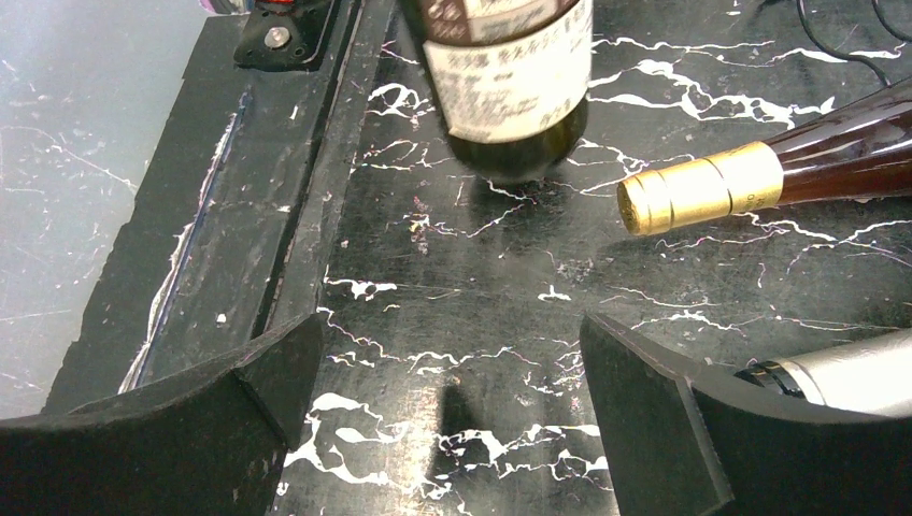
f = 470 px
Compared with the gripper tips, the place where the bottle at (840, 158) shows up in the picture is higher.
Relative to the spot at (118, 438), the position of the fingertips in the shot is higher.
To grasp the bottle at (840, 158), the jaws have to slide right.
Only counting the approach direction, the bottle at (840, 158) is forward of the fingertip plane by 7.5 cm.
